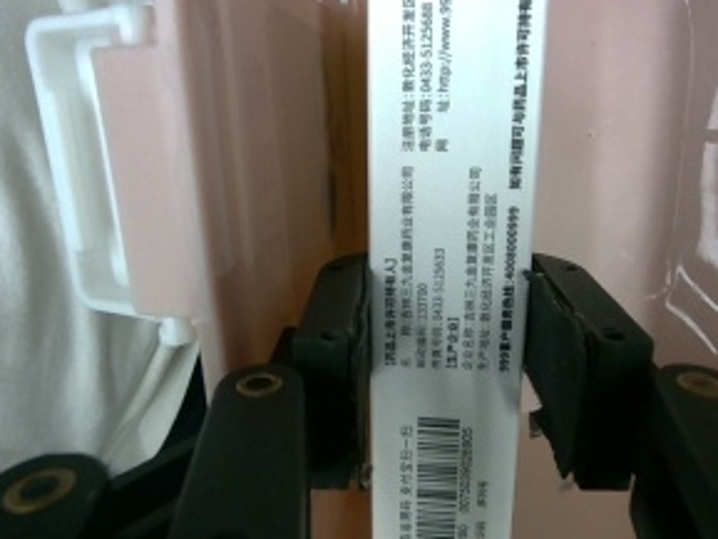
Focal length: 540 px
Camera distance of the surface at column 222, row 234 in centimetres? Answer in a sentence. -> The z-distance from the camera to the surface at column 222, row 234 is 7.3 cm.
What is the depth value of the surface at column 552, row 336 in centimetres? Answer in a sentence. -> From the viewpoint of this photo, the surface at column 552, row 336 is 7.6 cm away.
Please report the distance between the lens and the surface at column 68, row 36. In centimetres, please. Answer in a sentence. -> The distance between the lens and the surface at column 68, row 36 is 8.2 cm.
Say the depth of the surface at column 696, row 105. In centimetres, please. Answer in a sentence. -> The camera is separated from the surface at column 696, row 105 by 16.4 cm.
What's the camera's distance to the surface at column 473, row 187 in centimetres? Answer in a sentence. -> From the viewpoint of this photo, the surface at column 473, row 187 is 7.5 cm away.
Looking at this photo, what's the depth of the surface at column 530, row 259 in centimetres? Answer in a sentence. -> The depth at the surface at column 530, row 259 is 7.8 cm.
If I'm looking through this camera, how far away is the surface at column 438, row 217 in centimetres? Answer in a sentence. -> Measured from the camera, the surface at column 438, row 217 is 7.7 cm away.
Estimate the distance that separates the surface at column 473, row 187 and the surface at column 438, row 217. In centimetres, please. Answer in a sentence. -> Measured point to point, the surface at column 473, row 187 and the surface at column 438, row 217 are 0.7 cm apart.
